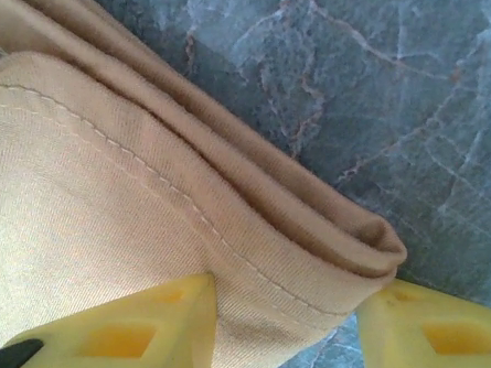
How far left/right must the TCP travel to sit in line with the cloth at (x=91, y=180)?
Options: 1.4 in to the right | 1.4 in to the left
1.4 in to the left
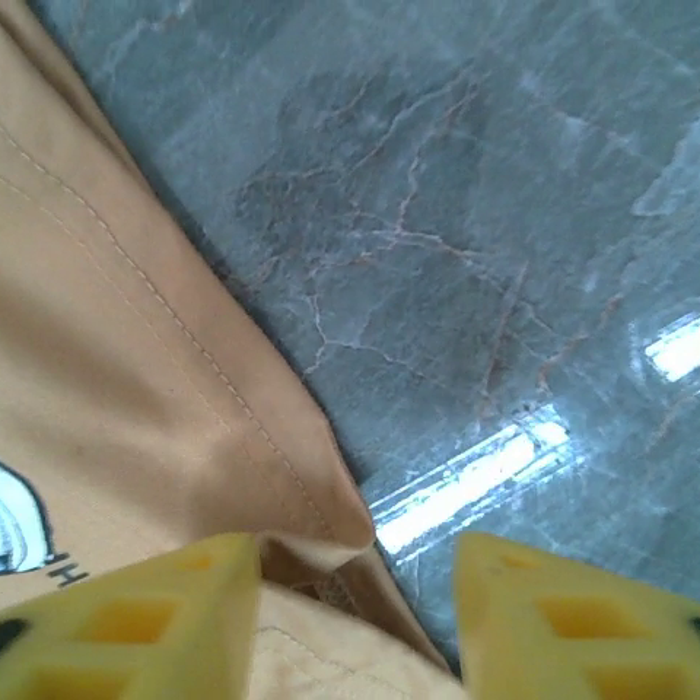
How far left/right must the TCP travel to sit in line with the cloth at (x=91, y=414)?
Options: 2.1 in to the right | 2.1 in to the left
2.1 in to the left
